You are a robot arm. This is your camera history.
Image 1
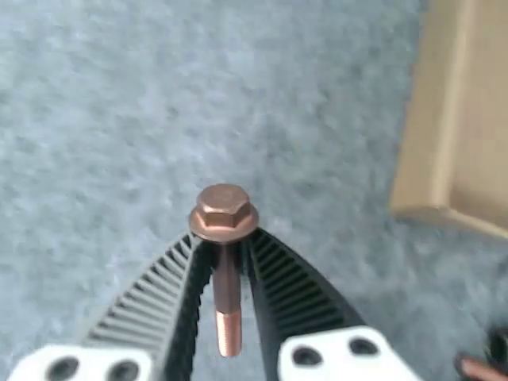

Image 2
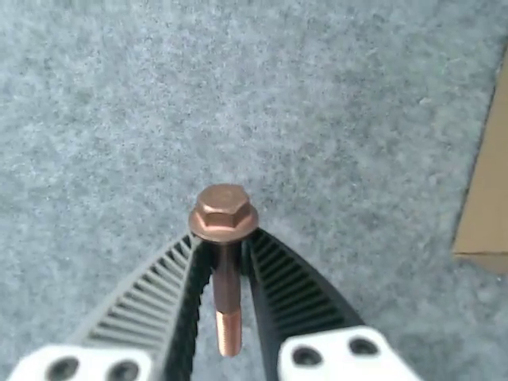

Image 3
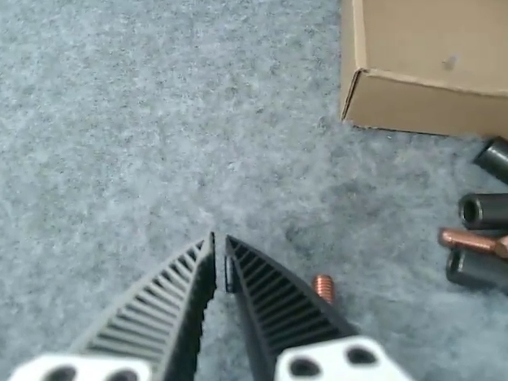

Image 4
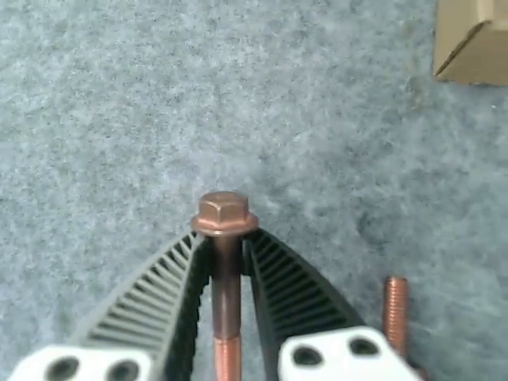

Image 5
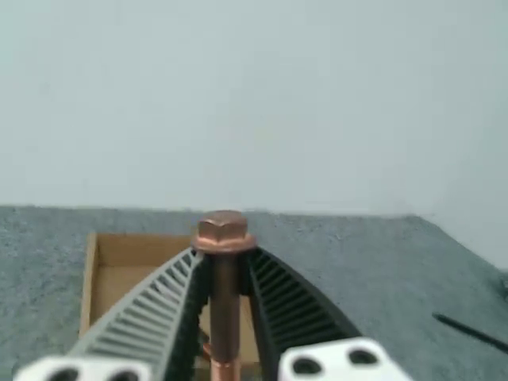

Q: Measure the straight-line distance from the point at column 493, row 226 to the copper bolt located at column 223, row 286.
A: ~28.8 in
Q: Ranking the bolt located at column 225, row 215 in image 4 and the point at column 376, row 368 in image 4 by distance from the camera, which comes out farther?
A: The bolt located at column 225, row 215 in image 4
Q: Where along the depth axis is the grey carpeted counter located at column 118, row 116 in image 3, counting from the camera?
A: ~7.9 in
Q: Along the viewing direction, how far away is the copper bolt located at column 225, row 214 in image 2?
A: ~4.3 in
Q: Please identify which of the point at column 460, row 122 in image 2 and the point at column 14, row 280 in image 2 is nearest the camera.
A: The point at column 14, row 280 in image 2
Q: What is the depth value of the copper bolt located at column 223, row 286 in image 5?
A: ~4.4 in
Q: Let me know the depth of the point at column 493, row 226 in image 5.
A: ~26.6 in
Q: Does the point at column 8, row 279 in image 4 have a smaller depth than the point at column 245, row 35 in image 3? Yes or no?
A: Yes
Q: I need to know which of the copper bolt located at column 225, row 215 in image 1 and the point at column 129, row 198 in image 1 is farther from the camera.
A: The point at column 129, row 198 in image 1
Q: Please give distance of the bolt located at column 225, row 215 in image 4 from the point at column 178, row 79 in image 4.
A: ~3.2 in
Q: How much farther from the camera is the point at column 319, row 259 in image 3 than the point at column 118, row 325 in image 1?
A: 3.2 in
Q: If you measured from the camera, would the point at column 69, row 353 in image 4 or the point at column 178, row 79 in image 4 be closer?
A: The point at column 69, row 353 in image 4
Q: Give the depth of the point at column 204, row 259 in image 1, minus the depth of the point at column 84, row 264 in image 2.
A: -1.9 in
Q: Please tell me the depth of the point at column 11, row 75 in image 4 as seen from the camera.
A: ~6.8 in
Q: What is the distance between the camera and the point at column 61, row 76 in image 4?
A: ~6.7 in
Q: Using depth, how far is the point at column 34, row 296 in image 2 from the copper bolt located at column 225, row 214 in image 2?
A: ~4.3 in
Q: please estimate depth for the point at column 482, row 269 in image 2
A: ~6.6 in
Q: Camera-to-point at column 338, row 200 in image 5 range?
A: ~26.0 in
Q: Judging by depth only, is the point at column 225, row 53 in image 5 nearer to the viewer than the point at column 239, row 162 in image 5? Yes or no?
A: Yes
